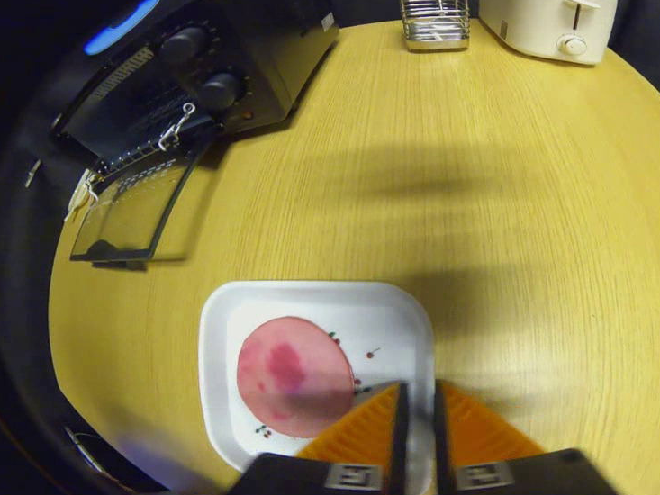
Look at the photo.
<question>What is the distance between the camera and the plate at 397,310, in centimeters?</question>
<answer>16.6 centimeters</answer>
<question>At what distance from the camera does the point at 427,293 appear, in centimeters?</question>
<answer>16.5 centimeters</answer>
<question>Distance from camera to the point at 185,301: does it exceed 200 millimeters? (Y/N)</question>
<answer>Y</answer>
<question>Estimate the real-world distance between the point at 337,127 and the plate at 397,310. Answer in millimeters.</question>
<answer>190 millimeters</answer>
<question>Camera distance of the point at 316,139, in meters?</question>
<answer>0.248 meters</answer>
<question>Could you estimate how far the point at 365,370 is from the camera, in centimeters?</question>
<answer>16.1 centimeters</answer>
